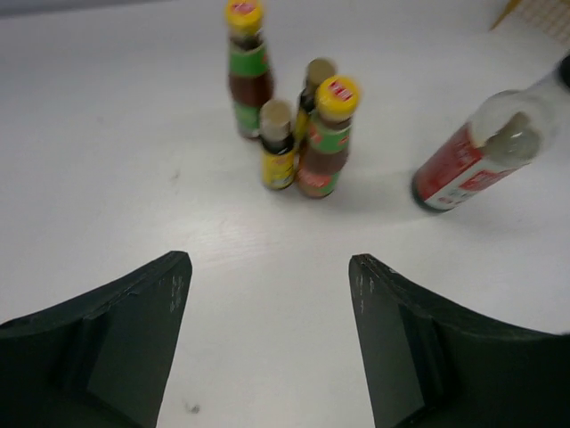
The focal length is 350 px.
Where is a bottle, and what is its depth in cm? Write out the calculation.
Location: (250, 79)
Edge pixels: (229, 70), (270, 68)
Span in the image = √((270 - 229)² + (70 - 68)²) = 41 px
Real span ≈ 4.1 cm
Depth = focal length · real span / span in the image = 350 · 4.1 / 41 = 35.0 cm
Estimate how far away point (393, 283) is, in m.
0.104
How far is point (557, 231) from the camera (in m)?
0.435
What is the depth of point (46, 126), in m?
0.463
